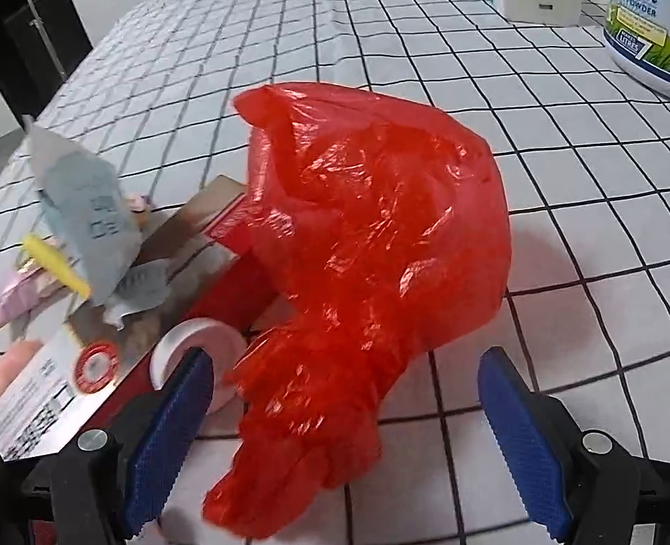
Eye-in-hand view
What is the depth value of the checked desk at 653,281? 16.1 cm
how much farther is the spot at pixel 437,444 compared to the spot at pixel 538,448 6.8 cm
Give a pixel on a crumpled red plastic bag, and its distance along the optical axis in cm. 378,261, 12.1 cm
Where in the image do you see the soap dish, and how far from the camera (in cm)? no soap dish in this image
